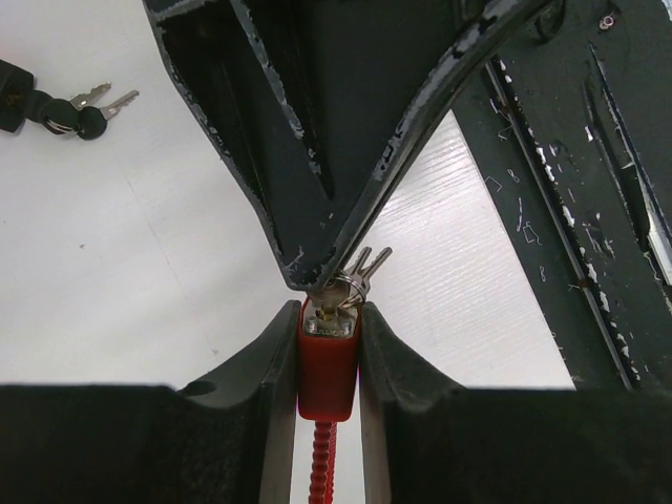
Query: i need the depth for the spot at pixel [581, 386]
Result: ~12.7 inches.
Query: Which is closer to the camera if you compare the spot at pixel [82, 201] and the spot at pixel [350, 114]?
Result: The spot at pixel [350, 114].
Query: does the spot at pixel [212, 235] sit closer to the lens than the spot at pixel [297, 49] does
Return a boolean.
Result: False
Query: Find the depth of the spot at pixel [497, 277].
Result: ~12.0 inches.
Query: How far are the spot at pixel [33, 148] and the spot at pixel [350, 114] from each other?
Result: ~12.6 inches.
